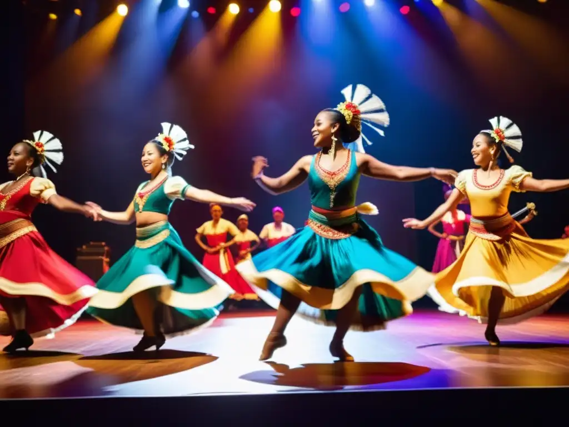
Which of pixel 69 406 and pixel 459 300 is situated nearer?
pixel 69 406

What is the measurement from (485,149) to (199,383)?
9.41 ft

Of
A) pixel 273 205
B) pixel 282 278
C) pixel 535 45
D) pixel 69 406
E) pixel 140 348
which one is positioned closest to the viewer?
pixel 69 406

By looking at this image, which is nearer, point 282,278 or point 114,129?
point 282,278

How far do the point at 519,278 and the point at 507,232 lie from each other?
36 centimetres

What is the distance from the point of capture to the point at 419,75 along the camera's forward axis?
851 cm

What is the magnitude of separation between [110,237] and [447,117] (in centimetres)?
594

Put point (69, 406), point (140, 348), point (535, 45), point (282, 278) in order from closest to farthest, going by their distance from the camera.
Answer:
point (69, 406), point (282, 278), point (140, 348), point (535, 45)

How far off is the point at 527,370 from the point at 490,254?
4.01ft

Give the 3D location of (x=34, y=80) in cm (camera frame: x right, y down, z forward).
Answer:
(-380, -201, 814)

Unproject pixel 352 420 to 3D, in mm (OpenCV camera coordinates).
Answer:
(290, 881, 2285)

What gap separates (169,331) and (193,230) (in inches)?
226

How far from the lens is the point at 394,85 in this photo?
28.4 feet

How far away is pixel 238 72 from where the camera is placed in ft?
28.2

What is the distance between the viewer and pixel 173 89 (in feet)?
28.4

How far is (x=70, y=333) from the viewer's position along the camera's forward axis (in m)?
5.36

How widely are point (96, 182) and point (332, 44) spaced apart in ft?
14.5

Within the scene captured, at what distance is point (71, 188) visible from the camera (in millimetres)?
8695

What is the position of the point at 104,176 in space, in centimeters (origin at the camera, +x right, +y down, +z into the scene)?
(-295, -61, 878)

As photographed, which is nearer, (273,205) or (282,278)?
(282,278)

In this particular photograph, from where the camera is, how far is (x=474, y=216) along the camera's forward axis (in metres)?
4.14

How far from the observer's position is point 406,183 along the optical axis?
9.06 metres

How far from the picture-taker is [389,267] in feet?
9.69
